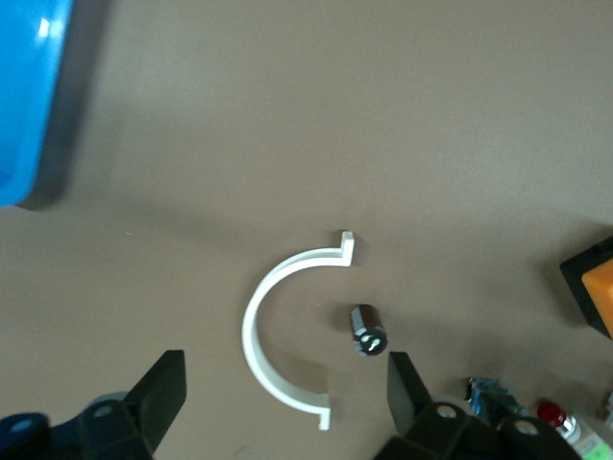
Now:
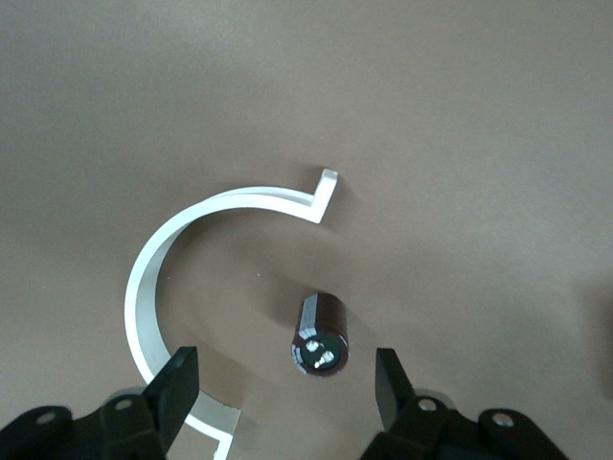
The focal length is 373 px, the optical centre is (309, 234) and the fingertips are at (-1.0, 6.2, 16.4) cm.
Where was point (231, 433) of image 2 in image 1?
[328, 407]
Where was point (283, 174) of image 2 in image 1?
[318, 240]
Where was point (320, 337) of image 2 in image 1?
[369, 331]
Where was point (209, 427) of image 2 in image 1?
[312, 407]
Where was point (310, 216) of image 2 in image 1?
[342, 263]
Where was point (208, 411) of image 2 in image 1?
[309, 398]
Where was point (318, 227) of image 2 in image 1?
[348, 267]
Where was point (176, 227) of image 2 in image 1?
[263, 293]
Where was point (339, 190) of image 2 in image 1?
[356, 242]
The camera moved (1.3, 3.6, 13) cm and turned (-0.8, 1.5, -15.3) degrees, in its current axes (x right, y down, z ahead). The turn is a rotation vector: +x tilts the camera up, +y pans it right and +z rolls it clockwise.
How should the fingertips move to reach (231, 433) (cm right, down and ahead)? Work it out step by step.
In image 1: (328, 407)
Lens distortion: small
With the camera's turn undone = (328, 407) rotated by (0.8, -1.5, 15.3) degrees = (273, 398)
Disparity in x = 273 − 231 = 42 px
Pixels from centre = 273 − 309 = -36 px
Depth = (focal length × move right − pixels from centre × move ahead) / disparity = (373 × 1.3 − (-36) × 13) / 42 = (484.9 − (-468)) / 42 = 952.9 / 42 = 22.7 cm
Right of the camera ≈ -4.8 cm
Down from the camera ≈ 12.3 cm
From the fingertips = (right, down, depth) − fingertips = (-4.8, 12.3, 22.7) − (-1.0, 6.2, 16.4) = (-3.8, 6.1, 6.3) cm
Would closing now pinch that exact spot? no
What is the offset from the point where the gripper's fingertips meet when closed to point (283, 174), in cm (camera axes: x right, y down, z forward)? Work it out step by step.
In image 1: (318, 240)
Lens distortion: small
With the camera's turn undone = (318, 240) rotated by (0.8, -1.5, 15.3) degrees = (307, 236)
Disparity in y = 236 − 174 = 62 px
Pixels from centre = 236 − 234 = 2 px
Depth = (focal length × move down − pixels from centre × move ahead) / disparity = (373 × 3.6 − 2 × 13) / 62 = (1342.8 − 26) / 62 = 1316.8 / 62 = 21.2 cm
Right of the camera = (x − centre x) × depth / focal length = (283 − 309) × 21.2 / 373 = -1.5 cm
Down from the camera = (y − centre y) × depth / focal length = (174 − 234) × 21.2 / 373 = -3.4 cm
From the fingertips = (right, down, depth) − fingertips = (-1.5, -3.4, 21.2) − (-1.0, 6.2, 16.4) = (-0.5, -9.6, 4.8) cm
Would closing now pinch that exact spot? no
